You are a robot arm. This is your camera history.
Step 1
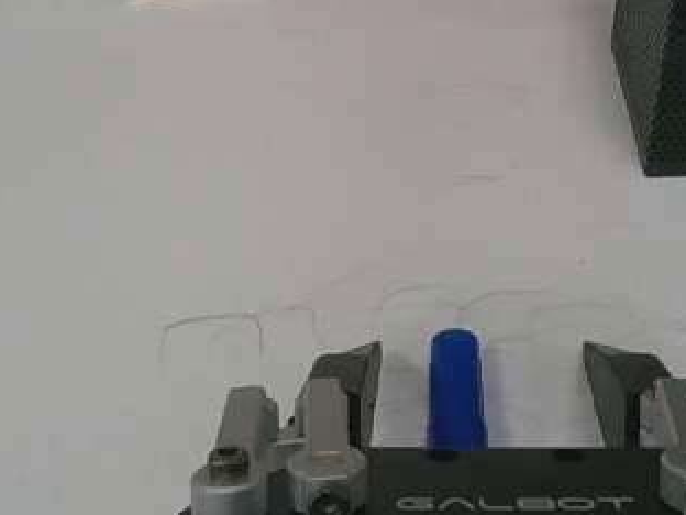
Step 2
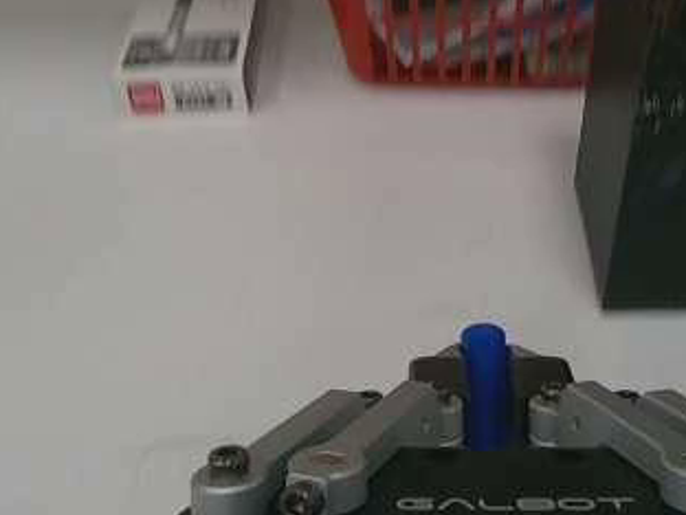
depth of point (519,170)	347mm
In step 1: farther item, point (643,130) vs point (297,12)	point (297,12)
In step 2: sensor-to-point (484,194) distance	338mm
